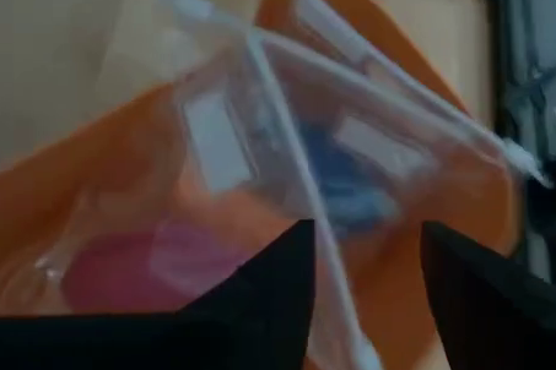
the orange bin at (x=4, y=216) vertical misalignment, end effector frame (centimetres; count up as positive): -3.5
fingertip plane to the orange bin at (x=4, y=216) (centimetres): 7.7
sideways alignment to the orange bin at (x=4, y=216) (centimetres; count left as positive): 17.2
